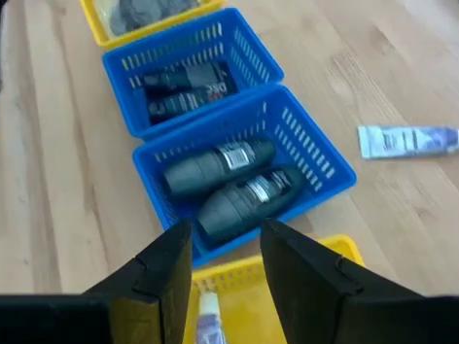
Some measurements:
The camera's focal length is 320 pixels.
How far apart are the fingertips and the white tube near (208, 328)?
0.157 meters

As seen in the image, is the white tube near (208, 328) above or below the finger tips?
below

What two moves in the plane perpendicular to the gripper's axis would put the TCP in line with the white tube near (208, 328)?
left by 0.001 meters / down by 0.133 meters

